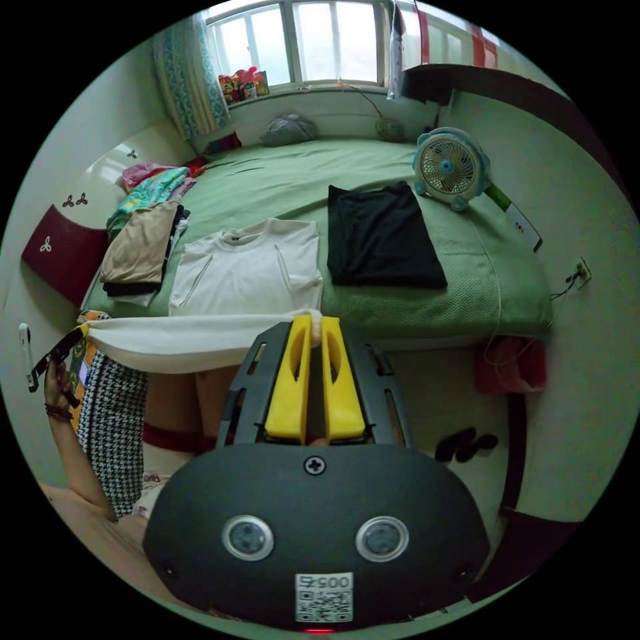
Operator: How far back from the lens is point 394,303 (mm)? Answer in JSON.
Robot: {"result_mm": 412}
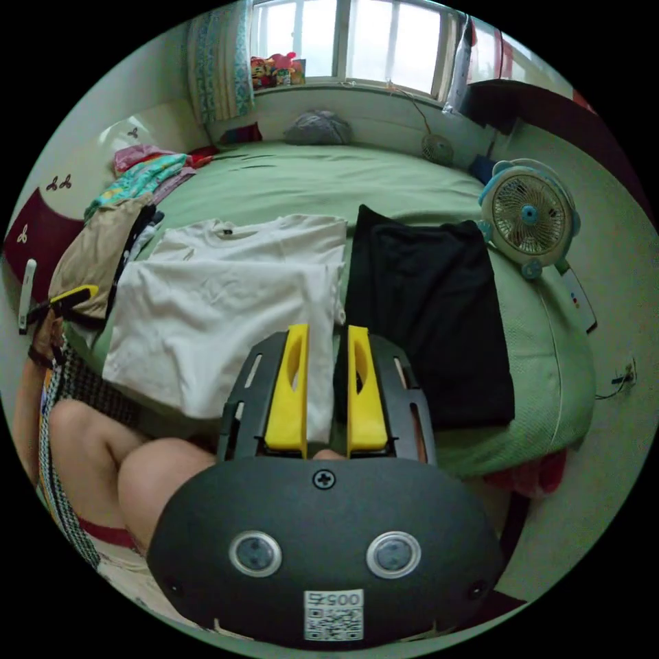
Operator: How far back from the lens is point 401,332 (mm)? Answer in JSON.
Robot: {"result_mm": 251}
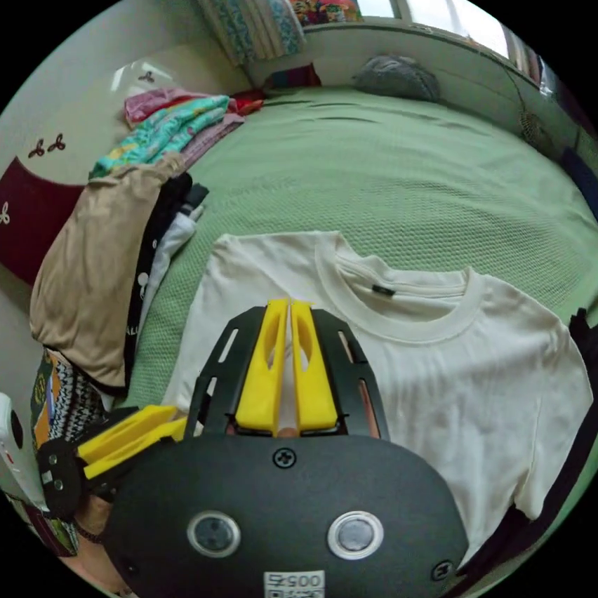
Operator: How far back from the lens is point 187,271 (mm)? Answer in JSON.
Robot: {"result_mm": 262}
